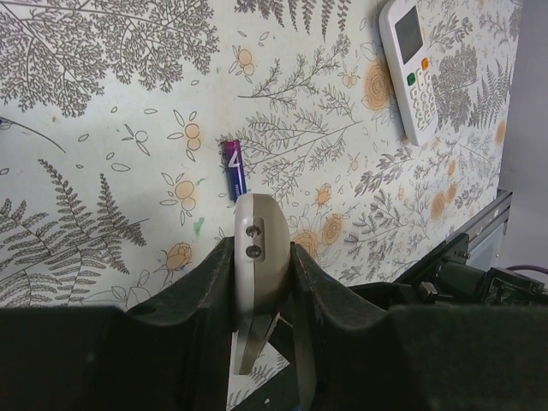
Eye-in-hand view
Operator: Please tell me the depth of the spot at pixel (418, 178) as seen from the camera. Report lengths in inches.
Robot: 15.8 inches
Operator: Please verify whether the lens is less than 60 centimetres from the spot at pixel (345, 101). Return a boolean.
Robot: true
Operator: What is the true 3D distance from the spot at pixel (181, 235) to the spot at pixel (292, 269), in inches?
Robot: 4.6 inches
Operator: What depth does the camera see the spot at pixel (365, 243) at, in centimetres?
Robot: 35.7 centimetres
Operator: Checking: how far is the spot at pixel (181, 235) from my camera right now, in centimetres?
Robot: 21.6 centimetres
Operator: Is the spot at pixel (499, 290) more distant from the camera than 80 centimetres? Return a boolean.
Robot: false
